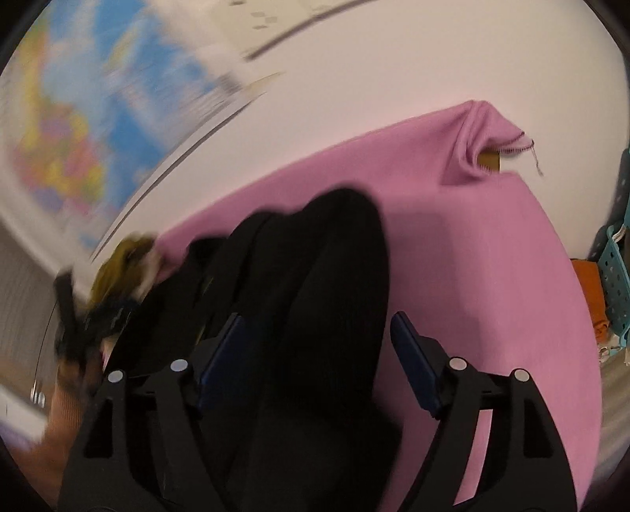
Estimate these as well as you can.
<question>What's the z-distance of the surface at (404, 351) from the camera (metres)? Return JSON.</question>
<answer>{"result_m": 0.093}</answer>
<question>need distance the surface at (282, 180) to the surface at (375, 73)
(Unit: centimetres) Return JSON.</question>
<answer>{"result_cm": 18.0}</answer>
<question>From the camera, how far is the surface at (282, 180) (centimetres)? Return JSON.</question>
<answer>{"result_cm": 30.9}</answer>
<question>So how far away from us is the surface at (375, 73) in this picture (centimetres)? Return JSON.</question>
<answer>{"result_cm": 20.0}</answer>
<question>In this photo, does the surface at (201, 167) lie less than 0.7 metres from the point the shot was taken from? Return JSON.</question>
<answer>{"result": true}</answer>
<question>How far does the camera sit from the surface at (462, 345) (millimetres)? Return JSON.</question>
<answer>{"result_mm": 118}</answer>
